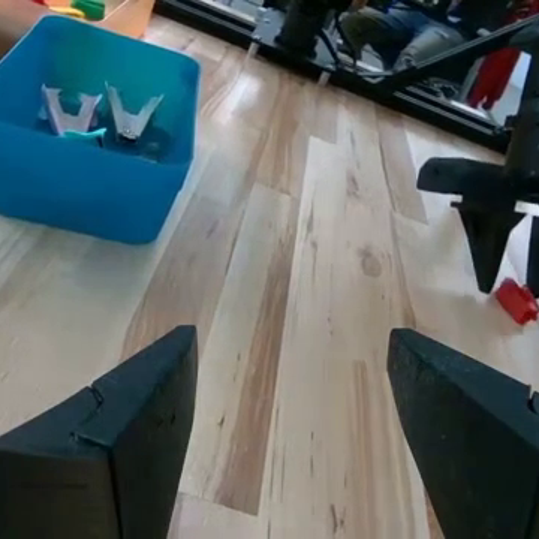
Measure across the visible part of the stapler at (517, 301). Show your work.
Physical size ~ 4.1 cm
Edge pixels: (500, 284), (536, 320)
Size in pixels = sqrt((536 - 500)**2 + (320 - 284)**2) = 51 px
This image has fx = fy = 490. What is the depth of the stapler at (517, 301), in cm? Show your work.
Depth = focal length * physical size / size in pixels = 490 * 4.1 / 51 = 39.4 cm
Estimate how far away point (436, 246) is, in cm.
45.6
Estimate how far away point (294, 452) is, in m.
0.246
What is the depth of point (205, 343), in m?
0.279
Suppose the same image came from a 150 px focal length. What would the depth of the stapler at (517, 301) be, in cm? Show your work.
Depth = focal length * physical size / size in pixels = 150 * 4.1 / 51 = 12.1 cm
